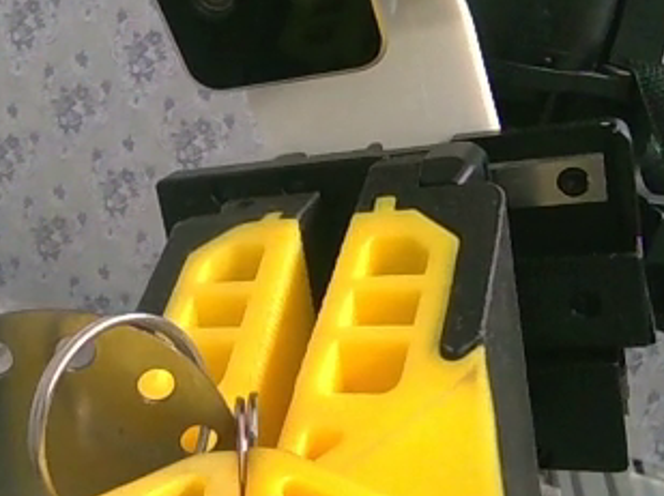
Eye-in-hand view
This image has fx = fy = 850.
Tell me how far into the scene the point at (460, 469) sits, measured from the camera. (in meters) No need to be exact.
0.11 m
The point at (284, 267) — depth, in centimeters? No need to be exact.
14 cm
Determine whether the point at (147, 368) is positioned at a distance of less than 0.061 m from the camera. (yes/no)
No
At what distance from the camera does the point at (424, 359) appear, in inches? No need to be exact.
5 in
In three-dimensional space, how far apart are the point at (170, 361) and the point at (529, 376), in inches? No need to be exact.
4 in
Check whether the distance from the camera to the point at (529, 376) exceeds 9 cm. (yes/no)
Yes
